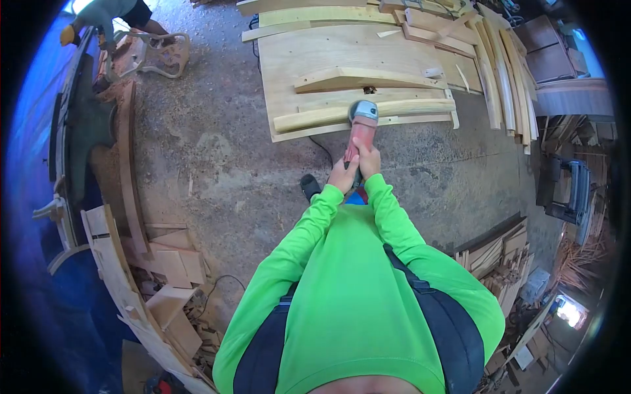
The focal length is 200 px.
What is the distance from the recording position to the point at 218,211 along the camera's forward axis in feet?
4.817

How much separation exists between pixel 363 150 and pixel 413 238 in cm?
24.6

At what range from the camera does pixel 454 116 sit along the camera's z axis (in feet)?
2.035

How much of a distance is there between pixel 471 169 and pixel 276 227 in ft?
5.757

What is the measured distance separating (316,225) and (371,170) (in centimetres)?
19.2

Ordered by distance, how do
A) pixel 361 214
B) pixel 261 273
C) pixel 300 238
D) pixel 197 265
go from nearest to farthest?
pixel 261 273 → pixel 300 238 → pixel 361 214 → pixel 197 265

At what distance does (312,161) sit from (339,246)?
110.4cm

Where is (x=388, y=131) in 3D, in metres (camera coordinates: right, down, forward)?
(0.552, -0.438, 1.388)

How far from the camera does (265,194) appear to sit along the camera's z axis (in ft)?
4.765

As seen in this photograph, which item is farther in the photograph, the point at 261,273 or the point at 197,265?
the point at 197,265

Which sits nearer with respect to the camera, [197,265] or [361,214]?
[361,214]

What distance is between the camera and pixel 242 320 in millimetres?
264

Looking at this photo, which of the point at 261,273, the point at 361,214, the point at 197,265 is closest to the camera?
the point at 261,273

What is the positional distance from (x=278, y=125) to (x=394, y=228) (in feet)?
1.453

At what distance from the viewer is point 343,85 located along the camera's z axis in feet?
1.938

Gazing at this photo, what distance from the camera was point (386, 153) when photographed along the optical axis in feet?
4.650

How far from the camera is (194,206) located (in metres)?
1.456

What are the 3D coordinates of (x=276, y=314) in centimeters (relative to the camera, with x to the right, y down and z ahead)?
(-6.1, 20.1, 27.9)

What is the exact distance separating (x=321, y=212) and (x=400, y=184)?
3.807 ft

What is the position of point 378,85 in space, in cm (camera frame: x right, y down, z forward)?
(21.5, -35.2, 58.9)

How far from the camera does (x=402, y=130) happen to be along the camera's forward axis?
138.2cm

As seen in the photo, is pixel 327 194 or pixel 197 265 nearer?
pixel 327 194

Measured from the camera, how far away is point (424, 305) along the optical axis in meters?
0.191
